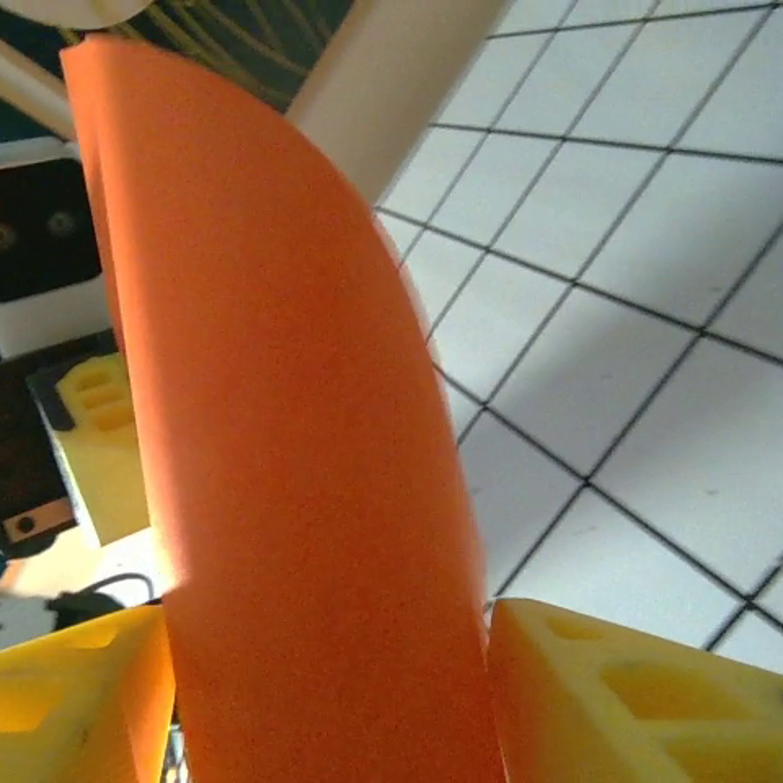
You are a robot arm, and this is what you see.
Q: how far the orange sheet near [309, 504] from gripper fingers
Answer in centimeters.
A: 2.4 cm
